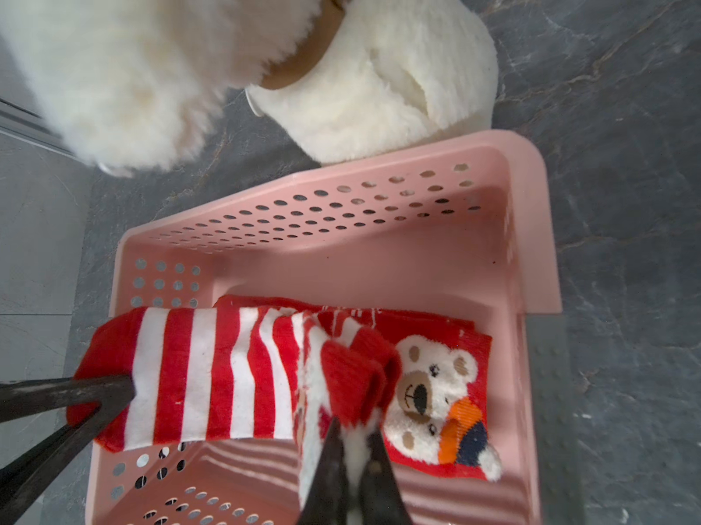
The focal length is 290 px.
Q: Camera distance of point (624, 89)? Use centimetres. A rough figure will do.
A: I'd say 16 centimetres.
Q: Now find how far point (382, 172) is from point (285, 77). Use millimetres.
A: That's roughly 54 millimetres.
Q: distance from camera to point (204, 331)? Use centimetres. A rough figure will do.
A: 19 centimetres.
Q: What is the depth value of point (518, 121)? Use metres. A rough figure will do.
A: Roughly 0.18 metres.
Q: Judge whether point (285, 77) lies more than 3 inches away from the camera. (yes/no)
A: Yes.
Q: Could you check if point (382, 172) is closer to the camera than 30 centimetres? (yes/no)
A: Yes.
